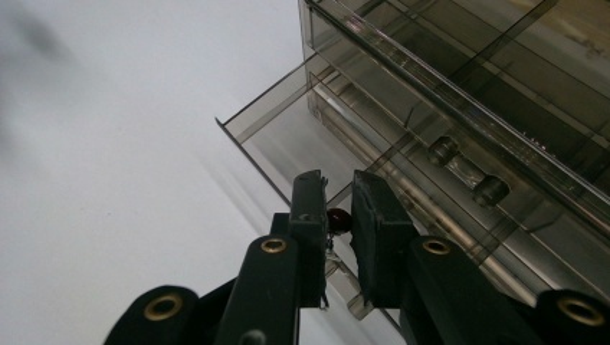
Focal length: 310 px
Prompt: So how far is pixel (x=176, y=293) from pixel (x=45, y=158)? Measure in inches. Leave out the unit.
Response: 10.8

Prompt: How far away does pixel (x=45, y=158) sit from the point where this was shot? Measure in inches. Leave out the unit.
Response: 10.0

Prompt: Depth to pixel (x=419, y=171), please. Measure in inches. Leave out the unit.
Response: 6.7

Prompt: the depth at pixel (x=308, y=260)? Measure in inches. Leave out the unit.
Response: 2.8

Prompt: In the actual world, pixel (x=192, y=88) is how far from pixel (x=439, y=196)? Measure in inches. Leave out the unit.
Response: 8.5

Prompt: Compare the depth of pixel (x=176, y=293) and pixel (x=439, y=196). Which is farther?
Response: pixel (x=439, y=196)

